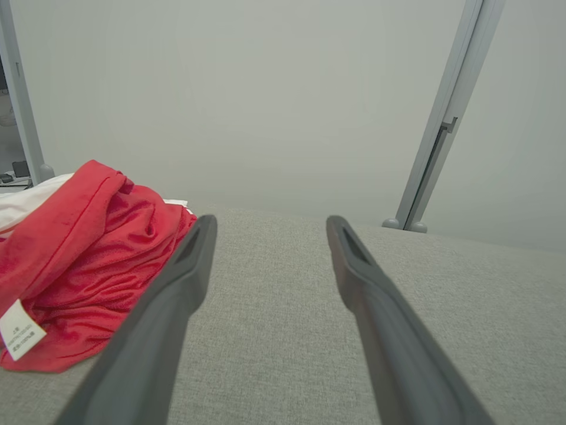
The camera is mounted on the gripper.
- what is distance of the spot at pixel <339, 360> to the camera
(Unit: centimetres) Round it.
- around 23 cm
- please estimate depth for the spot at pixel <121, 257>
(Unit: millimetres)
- around 234 mm
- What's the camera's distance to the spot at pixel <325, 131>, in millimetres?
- around 652 mm
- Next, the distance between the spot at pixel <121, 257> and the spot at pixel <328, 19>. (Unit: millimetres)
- around 570 mm
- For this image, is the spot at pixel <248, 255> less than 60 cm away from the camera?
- yes
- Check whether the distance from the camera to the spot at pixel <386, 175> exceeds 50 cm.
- yes
